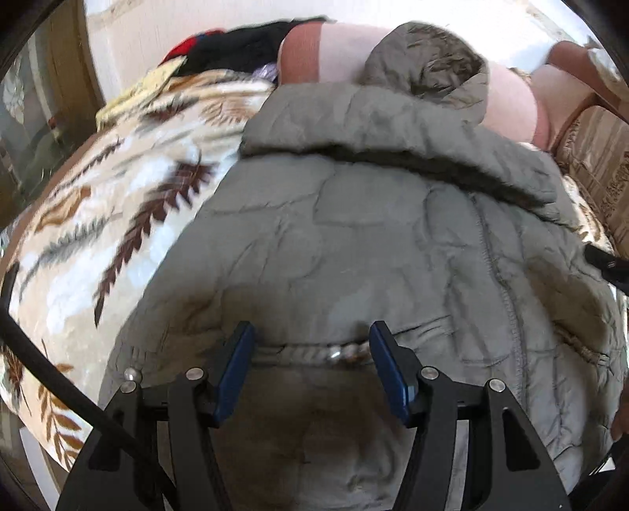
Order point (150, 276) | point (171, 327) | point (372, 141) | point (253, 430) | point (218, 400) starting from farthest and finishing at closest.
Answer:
point (372, 141) → point (150, 276) → point (171, 327) → point (253, 430) → point (218, 400)

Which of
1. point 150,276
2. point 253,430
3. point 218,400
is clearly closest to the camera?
point 218,400

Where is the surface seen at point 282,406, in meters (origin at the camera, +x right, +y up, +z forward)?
(-0.016, -0.074, 0.110)

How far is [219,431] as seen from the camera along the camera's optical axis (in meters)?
0.10

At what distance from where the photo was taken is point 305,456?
0.10m

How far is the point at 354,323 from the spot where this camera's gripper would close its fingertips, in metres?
0.03

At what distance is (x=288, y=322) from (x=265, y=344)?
1.8cm

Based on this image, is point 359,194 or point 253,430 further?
point 359,194

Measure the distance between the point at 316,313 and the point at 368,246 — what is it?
0.202ft

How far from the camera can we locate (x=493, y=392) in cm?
5.6

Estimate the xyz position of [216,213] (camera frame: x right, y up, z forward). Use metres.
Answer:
(-0.075, 0.039, 0.176)

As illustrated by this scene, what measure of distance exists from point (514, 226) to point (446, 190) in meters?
0.09

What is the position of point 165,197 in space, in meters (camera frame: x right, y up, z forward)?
(-0.154, 0.069, 0.212)

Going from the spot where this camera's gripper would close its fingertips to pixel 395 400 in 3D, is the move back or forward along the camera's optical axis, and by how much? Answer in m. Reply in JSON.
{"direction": "back", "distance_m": 0.059}

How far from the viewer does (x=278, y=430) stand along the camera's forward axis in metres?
0.10

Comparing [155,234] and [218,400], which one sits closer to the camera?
[218,400]

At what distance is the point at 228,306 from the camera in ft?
0.45

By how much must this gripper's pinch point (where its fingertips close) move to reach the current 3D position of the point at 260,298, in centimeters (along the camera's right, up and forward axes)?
(-3.1, 1.4, 1.0)

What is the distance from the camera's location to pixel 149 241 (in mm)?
186

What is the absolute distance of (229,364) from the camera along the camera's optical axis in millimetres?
82

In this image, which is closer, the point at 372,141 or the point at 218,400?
the point at 218,400

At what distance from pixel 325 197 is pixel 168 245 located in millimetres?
143

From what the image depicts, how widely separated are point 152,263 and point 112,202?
0.15 meters

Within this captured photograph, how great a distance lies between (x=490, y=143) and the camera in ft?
0.71

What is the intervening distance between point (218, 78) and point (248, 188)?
0.49m

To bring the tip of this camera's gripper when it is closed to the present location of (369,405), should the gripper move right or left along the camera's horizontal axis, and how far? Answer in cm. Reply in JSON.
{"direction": "right", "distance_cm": 3.0}

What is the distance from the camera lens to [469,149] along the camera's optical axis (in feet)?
0.65
